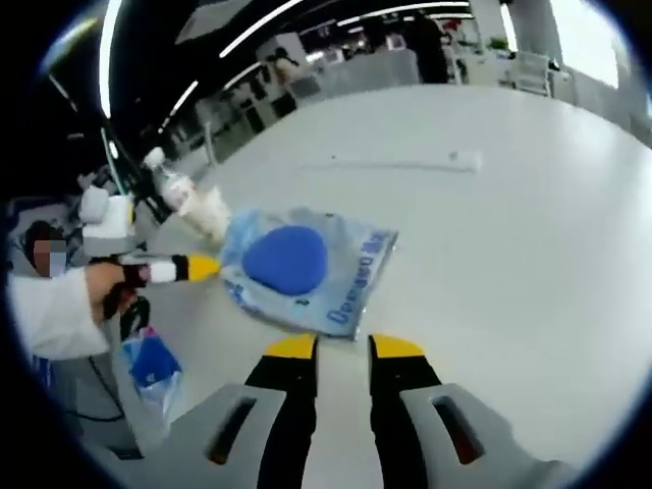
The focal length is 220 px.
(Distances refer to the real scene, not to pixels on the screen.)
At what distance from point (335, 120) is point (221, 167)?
402 millimetres

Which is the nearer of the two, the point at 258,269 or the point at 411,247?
the point at 411,247

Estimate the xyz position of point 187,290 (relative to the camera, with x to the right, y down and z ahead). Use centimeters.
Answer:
(-21.3, 7.5, 24.8)

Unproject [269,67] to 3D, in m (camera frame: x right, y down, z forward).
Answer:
(-0.994, -2.490, 2.306)

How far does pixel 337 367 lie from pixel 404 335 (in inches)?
2.07

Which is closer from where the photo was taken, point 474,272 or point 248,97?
point 474,272

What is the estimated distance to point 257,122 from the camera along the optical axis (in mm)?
3367

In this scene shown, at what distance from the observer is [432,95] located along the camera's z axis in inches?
18.76

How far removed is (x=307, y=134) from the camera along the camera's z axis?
49.8cm

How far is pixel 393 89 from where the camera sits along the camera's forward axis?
636 mm

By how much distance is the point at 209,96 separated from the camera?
291.7 cm

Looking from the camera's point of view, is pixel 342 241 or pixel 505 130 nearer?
pixel 342 241

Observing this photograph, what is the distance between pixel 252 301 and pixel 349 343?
0.336 ft

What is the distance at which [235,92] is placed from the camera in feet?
9.814

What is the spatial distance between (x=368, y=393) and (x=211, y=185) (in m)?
0.611

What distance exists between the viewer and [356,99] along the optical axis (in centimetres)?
64.4

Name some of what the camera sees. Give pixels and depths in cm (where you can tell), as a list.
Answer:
- strip (408, 161): 27.3 cm
- packet (295, 265): 19.5 cm
- blue bag (153, 367)

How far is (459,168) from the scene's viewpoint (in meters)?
0.231
